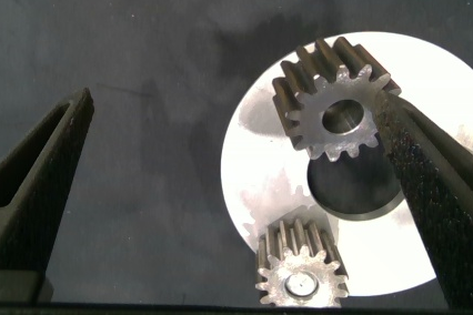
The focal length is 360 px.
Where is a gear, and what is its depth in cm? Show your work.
Pixel: (331, 83)
Endpoints: (292, 141), (374, 59)
Size in pixels = √((374 - 292)² + (141 - 59)²) = 116 px
Physical size ≈ 3.8 cm
Distance from the camera = focal length · physical size / size in pixels = 360 · 3.8 / 116 = 11.8 cm
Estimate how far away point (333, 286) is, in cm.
16.4
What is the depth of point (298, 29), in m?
0.174
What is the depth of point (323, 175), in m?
0.185
